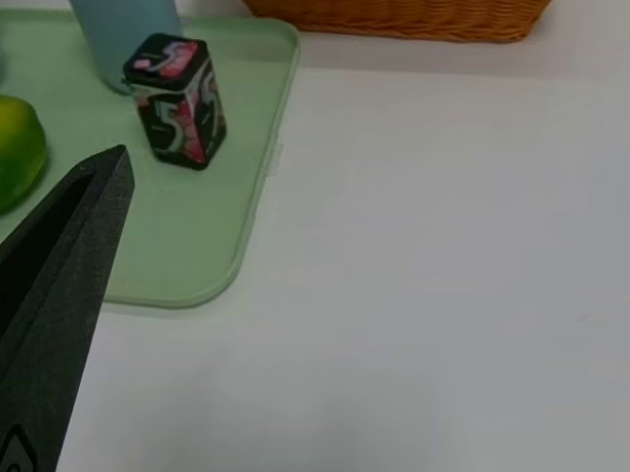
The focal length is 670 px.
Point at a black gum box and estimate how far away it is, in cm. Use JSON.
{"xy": [170, 66], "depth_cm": 39.5}
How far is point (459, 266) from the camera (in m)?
0.389
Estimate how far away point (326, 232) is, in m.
0.410
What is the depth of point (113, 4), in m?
0.426
